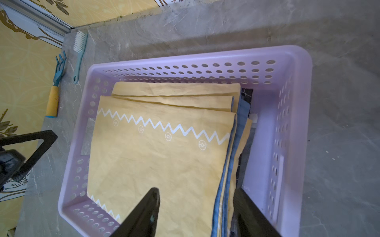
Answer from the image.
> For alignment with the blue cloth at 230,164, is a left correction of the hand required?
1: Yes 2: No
2
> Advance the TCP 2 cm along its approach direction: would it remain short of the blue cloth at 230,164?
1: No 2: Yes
2
